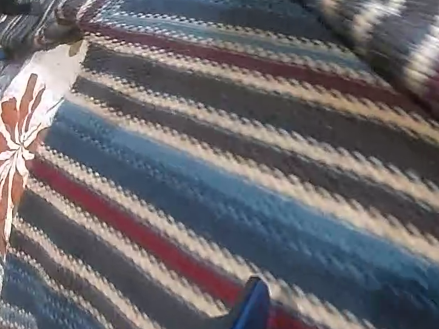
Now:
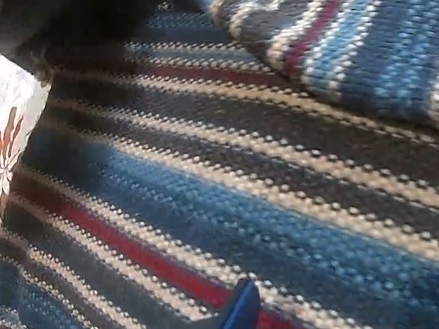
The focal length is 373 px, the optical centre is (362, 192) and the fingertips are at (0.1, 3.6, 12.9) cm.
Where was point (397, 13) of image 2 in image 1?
out of view
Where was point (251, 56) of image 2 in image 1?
[364, 65]
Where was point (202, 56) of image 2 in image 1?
[291, 51]
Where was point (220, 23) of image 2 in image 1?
[338, 20]
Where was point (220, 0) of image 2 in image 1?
out of view
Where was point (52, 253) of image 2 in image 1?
[71, 249]
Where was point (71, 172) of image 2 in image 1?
[99, 158]
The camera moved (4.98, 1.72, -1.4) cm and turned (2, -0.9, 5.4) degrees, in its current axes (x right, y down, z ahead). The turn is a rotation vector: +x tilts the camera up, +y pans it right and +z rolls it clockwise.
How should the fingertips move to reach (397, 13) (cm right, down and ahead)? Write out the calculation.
Same point in image 1: out of view, so can't triangulate
Estimated depth ~ 13.7 cm
Right of the camera ~ 1.4 cm
Down from the camera ~ -7.2 cm
Offset = (right, down, depth) - fingertips = (1.4, -7.2, 13.7) - (0.1, 3.6, 12.9) = (1.3, -10.8, 0.8) cm
Between the fingers? no
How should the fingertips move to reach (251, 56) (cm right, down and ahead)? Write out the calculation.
Same point in image 1: (364, 65)
Lens distortion: too large to triangulate
Estimated depth ~ 15.2 cm
Right of the camera ~ -4.9 cm
Down from the camera ~ -6.0 cm
Offset = (right, down, depth) - fingertips = (-4.9, -6.0, 15.2) - (0.1, 3.6, 12.9) = (-5.0, -9.6, 2.3) cm
Between the fingers? no
